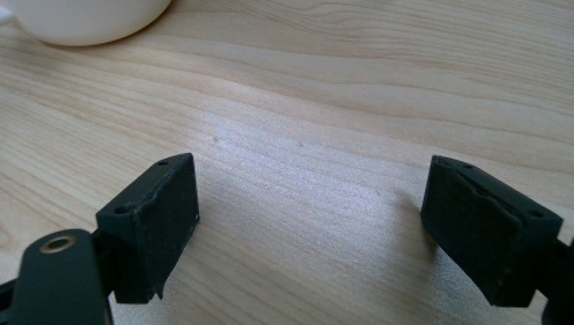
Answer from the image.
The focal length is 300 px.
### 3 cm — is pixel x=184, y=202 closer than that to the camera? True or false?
False.

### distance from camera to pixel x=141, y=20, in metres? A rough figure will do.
~0.14 m.

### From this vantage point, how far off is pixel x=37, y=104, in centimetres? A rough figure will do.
~12 cm.

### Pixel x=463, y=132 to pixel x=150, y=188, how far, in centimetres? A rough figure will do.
~12 cm.

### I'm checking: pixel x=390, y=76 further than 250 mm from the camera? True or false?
False.

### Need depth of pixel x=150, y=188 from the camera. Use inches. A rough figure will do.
~3 in.

